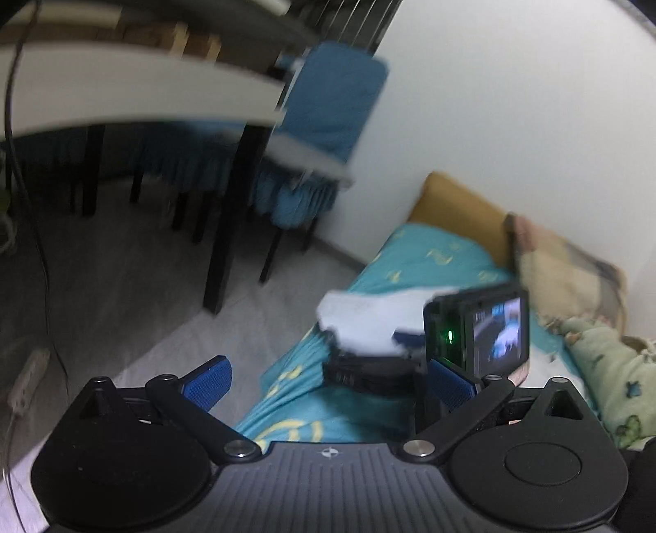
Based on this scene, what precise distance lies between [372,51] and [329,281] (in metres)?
1.016

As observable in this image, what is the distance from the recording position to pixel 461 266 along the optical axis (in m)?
0.761

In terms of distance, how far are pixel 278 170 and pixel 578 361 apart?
1028 millimetres

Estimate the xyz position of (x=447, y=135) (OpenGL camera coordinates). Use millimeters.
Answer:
(451, 584, -1021)

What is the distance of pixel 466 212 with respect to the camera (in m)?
0.982

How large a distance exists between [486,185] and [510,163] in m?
0.140

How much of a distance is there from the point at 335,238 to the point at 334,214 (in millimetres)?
106

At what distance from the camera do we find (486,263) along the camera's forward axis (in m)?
0.901

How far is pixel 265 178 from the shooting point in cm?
86.3

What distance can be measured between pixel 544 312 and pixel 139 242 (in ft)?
4.562

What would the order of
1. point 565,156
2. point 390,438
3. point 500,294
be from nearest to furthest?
point 500,294 → point 390,438 → point 565,156

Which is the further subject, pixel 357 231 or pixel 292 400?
pixel 357 231

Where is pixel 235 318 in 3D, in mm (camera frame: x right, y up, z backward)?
(-289, -98, -890)

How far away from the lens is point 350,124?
1091mm

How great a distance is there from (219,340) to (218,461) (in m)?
0.801

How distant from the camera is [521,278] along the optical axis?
33.12 inches

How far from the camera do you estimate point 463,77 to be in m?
0.900

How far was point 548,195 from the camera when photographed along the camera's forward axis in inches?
37.36

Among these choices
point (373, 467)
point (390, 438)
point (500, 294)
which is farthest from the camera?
point (390, 438)

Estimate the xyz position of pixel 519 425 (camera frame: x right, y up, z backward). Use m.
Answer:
(0.048, -0.036, -0.061)

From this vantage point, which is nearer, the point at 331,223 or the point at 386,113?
the point at 386,113

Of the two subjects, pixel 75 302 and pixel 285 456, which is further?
pixel 75 302

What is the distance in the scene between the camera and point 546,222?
989 mm
